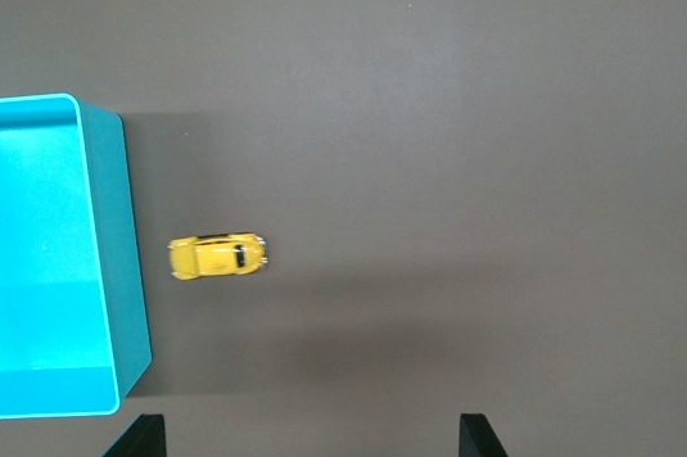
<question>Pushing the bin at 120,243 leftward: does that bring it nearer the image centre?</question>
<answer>no</answer>
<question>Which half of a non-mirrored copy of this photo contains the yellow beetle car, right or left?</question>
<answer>left</answer>
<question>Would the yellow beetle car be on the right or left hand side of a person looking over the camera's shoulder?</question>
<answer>left</answer>
